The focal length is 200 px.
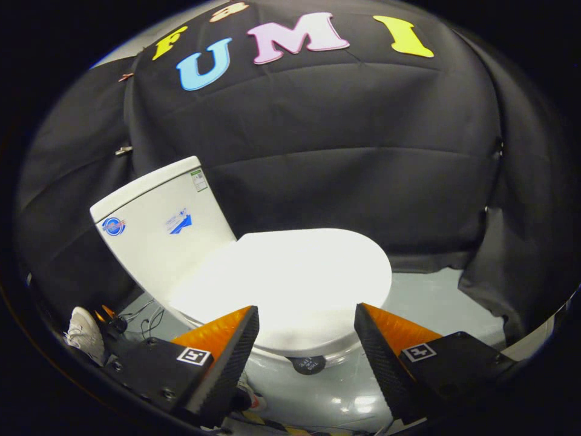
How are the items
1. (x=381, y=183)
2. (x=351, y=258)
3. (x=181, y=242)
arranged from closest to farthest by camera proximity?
(x=351, y=258), (x=181, y=242), (x=381, y=183)

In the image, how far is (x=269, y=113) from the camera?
2.067 feet

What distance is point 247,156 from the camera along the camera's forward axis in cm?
76.0

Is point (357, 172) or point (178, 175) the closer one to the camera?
point (178, 175)

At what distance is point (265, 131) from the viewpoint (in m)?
0.673

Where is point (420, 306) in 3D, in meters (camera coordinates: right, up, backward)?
(0.409, -0.319, -0.469)

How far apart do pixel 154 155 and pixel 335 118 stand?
1096 mm

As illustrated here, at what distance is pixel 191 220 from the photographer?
1.600 ft

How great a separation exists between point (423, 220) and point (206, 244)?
2.493ft

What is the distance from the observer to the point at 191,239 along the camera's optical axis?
479 millimetres

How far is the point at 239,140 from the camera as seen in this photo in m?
0.732

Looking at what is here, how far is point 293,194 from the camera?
0.783 metres

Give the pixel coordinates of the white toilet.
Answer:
[294, 299]

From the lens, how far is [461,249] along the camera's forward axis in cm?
62.2

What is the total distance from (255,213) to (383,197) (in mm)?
561

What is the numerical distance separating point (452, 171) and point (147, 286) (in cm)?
98.6

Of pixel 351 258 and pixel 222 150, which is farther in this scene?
pixel 222 150

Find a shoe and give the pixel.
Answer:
[84,333]

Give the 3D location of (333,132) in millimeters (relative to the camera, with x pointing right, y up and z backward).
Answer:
(139, 330, -600)
